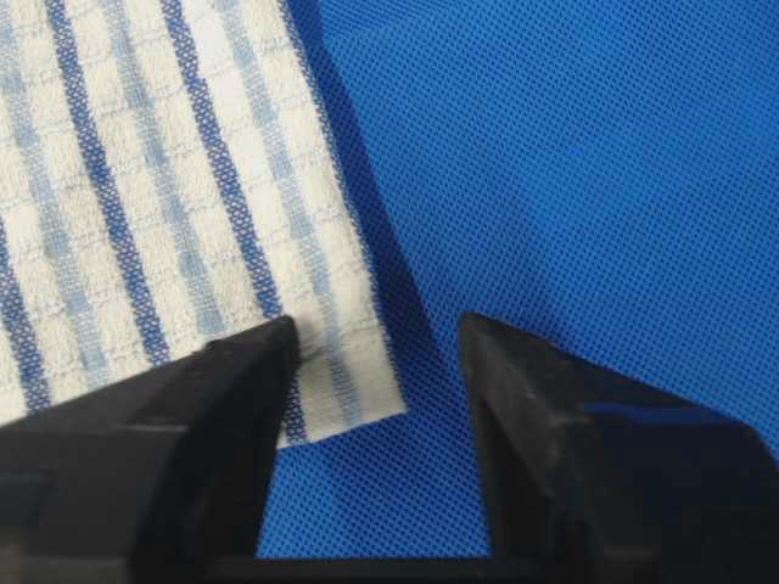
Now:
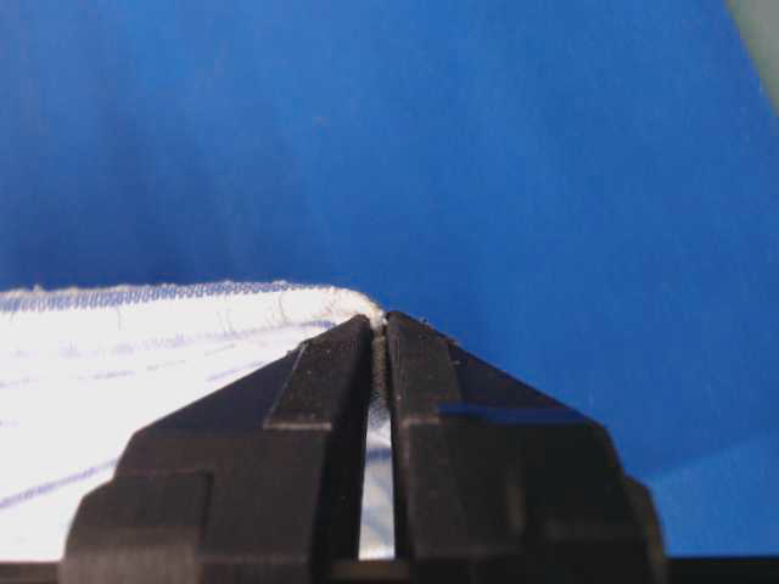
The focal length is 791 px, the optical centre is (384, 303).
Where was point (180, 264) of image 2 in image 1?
out of view
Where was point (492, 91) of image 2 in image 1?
out of view
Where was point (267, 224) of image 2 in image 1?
out of view
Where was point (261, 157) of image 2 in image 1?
out of view
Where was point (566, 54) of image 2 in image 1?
out of view
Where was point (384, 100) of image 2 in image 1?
out of view
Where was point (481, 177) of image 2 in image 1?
out of view
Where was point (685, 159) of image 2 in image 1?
out of view
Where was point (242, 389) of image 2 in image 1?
on the gripper
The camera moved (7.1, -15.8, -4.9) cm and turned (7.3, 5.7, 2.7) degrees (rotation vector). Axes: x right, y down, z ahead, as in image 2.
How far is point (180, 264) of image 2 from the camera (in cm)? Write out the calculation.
In image 1: out of view, so can't triangulate
Depth: about 26.9 cm
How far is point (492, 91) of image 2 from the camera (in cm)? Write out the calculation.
In image 1: out of view, so can't triangulate
Depth: about 28.9 cm
